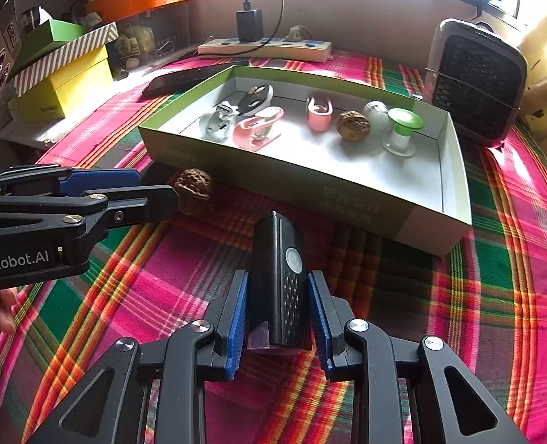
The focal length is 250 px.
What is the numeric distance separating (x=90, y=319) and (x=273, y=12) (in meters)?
0.641

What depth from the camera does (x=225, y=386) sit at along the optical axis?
99 millimetres

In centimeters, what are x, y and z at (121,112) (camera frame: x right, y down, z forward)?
(-21.0, -14.9, 27.9)

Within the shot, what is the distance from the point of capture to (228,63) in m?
0.333

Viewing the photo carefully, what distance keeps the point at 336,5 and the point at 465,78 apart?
38.5cm

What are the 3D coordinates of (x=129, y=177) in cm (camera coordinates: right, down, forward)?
(-9.6, -2.9, 14.8)

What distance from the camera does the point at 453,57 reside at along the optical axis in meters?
0.166

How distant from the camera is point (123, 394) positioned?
0.149 feet

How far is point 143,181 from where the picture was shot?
18.6 centimetres

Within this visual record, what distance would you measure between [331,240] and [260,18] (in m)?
0.453

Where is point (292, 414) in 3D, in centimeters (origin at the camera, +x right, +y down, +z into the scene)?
(0.8, 8.7, 9.0)

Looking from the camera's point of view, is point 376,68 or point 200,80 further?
point 376,68

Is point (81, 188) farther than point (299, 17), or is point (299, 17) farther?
point (299, 17)

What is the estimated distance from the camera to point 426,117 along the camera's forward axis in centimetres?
19.7

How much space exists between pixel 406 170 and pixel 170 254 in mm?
184

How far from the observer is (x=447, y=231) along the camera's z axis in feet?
0.380

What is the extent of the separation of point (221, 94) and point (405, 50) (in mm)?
434

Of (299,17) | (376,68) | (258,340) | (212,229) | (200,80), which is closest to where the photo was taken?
(258,340)

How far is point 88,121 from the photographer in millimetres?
282

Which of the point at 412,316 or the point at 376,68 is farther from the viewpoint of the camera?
the point at 376,68

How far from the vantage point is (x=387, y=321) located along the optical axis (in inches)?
4.51

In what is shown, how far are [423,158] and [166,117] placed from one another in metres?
0.229

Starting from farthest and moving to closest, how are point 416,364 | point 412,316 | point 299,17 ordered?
point 299,17
point 412,316
point 416,364
